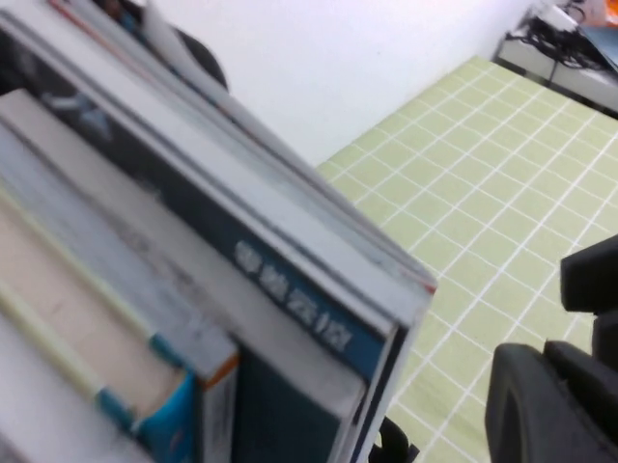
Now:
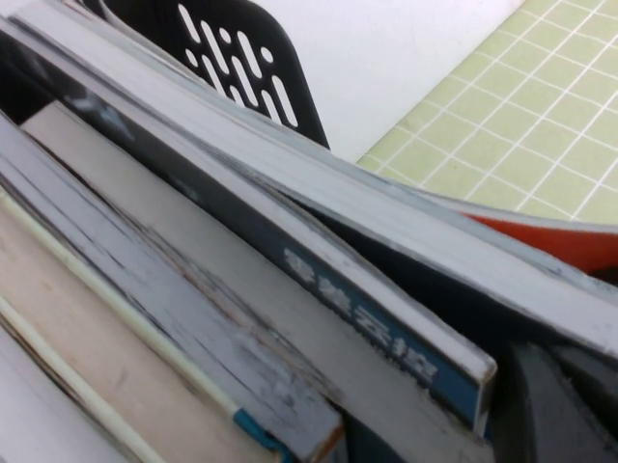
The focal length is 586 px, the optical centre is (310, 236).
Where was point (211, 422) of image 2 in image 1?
[130, 342]
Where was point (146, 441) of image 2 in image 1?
[74, 352]
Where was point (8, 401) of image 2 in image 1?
out of view
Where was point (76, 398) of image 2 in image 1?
[18, 319]
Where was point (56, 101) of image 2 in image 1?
[21, 88]
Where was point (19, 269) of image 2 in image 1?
out of view
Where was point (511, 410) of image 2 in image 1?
on the gripper
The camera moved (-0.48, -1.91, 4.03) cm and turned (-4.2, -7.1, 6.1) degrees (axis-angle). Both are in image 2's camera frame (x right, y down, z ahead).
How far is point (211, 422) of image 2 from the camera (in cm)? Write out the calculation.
Same point in image 1: (130, 342)
Lens distortion: small
With the camera's turn undone = (130, 342) rotated by (4.2, 7.1, -6.1) degrees = (218, 310)
Parallax in y = 310 - 422 = -112 px
Pixels from centre = 310 - 236 = 74 px
Depth = (focal length × move down - pixels from centre × move ahead) / parallax = (586 × (-1.91) - 74 × 4.03) / (-112) = (-1119.26 - 298.22) / (-112) = -1417.48 / (-112) = 12.7 cm
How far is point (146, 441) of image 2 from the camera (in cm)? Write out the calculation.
Same point in image 1: (74, 352)
Lens distortion: small
With the camera's turn undone = (74, 352) rotated by (4.2, 7.1, -6.1) degrees = (168, 324)
Parallax in y = 324 - 441 = -117 px
Pixels from centre = 324 - 236 = 88 px
Depth = (focal length × move down - pixels from centre × move ahead) / parallax = (586 × (-1.91) - 88 × 4.03) / (-117) = (-1119.26 - 354.64) / (-117) = -1473.9 / (-117) = 12.6 cm
